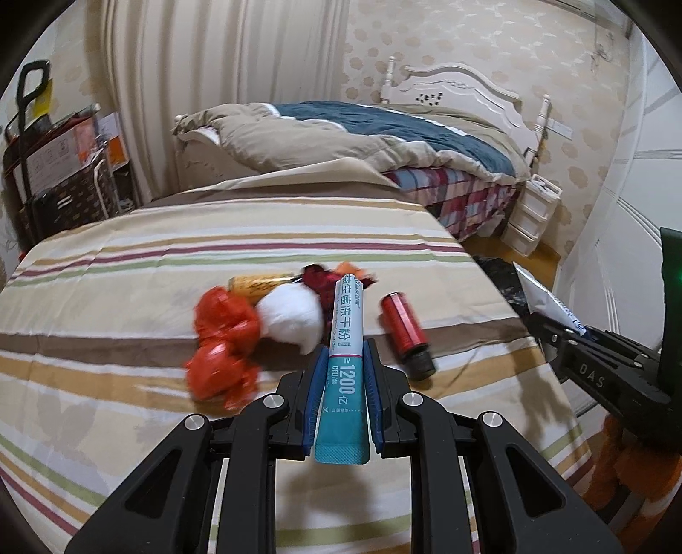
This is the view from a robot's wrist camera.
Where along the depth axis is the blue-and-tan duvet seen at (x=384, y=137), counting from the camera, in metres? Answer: roughly 0.522 m
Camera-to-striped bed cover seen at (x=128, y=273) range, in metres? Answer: roughly 0.214 m
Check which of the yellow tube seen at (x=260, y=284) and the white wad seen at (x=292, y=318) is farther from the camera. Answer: the yellow tube
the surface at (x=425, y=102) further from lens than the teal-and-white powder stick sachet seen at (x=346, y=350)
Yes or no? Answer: yes
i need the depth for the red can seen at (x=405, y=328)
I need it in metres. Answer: roughly 0.186 m
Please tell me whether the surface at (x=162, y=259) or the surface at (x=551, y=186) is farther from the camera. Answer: the surface at (x=551, y=186)
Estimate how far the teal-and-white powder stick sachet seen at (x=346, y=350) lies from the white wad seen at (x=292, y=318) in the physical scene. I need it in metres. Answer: roughly 0.053 m
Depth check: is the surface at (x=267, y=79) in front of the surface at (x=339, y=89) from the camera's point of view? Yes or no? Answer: yes
